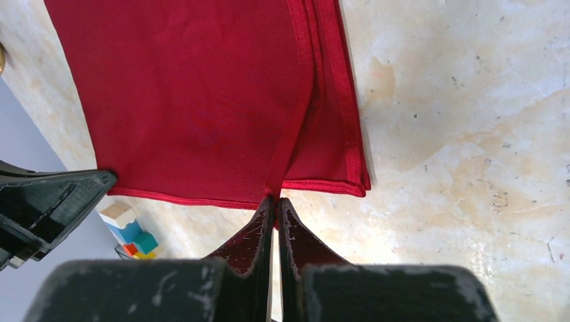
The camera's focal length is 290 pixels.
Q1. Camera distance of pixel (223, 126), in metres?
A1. Approx. 0.21 metres

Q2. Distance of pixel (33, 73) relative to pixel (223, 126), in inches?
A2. Approx. 16 inches

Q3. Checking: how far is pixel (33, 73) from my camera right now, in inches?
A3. Approx. 16 inches

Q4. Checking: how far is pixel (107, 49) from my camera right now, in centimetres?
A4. Approx. 25 centimetres

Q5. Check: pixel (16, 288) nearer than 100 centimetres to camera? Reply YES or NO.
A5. YES

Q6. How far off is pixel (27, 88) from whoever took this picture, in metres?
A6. Approx. 0.47 metres

